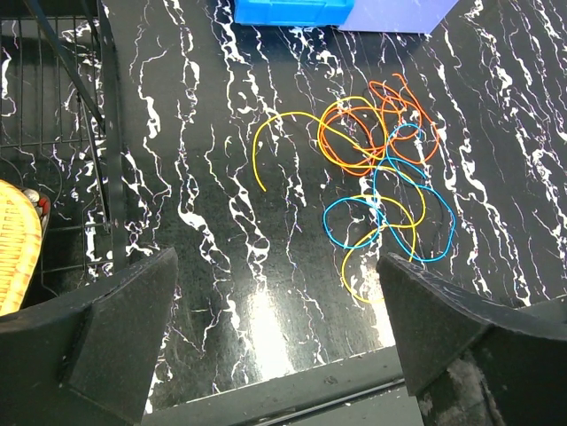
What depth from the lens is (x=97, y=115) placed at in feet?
0.978

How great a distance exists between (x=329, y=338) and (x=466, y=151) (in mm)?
336

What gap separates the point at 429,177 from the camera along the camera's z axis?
1.529 feet

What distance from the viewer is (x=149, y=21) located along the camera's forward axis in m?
0.422

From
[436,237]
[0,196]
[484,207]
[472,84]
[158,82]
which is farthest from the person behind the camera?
[472,84]

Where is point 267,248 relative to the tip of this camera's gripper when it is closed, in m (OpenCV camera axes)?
(-0.017, 0.016, 0.233)

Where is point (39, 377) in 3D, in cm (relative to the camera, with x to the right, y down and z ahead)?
(-4.5, 2.9, 6.2)

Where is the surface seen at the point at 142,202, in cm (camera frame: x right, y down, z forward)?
(-14.9, -1.4, 36.1)

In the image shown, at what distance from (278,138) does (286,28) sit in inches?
6.72

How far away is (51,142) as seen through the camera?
351 mm

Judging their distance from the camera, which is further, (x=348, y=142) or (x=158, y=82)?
(x=348, y=142)

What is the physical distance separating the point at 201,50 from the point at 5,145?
0.239 metres

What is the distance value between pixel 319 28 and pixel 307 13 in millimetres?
55

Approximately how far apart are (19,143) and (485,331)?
0.423 metres

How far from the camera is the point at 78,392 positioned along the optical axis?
0.243 feet

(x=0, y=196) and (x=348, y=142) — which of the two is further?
(x=348, y=142)

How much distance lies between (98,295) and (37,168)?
33.1cm

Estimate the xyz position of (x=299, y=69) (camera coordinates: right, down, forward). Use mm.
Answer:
(20, -195, 460)

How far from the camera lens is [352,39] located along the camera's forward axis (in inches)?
19.65

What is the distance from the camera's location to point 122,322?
95 mm

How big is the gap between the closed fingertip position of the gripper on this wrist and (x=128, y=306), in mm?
67

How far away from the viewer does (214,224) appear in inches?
14.74

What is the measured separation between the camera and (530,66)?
1.931 ft

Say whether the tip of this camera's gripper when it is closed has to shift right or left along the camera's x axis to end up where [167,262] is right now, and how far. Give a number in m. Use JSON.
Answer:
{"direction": "left", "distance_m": 0.043}

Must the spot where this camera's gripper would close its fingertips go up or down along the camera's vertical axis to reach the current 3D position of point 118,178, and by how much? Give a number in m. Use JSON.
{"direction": "up", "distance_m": 0.057}

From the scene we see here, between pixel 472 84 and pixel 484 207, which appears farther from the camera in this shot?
pixel 472 84

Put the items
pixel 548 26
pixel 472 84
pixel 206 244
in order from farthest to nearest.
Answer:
pixel 548 26, pixel 472 84, pixel 206 244
